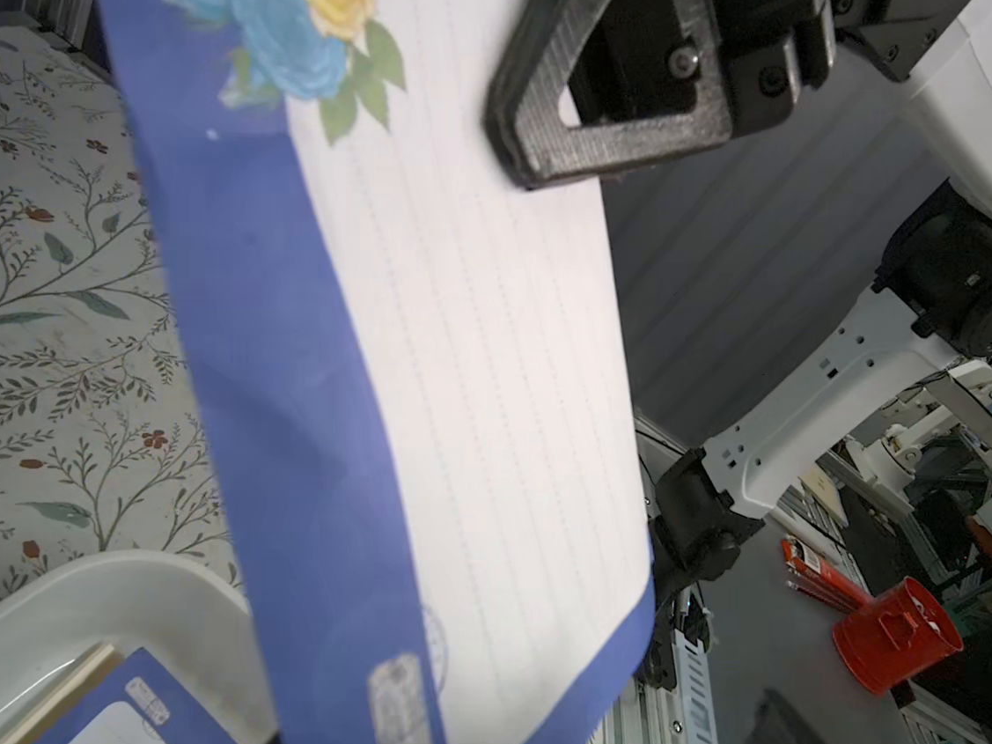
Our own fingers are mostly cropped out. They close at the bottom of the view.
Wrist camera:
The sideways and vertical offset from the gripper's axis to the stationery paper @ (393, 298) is 2.0 centimeters left and 6.2 centimeters up.
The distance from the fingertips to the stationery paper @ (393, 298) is 6.6 centimeters.
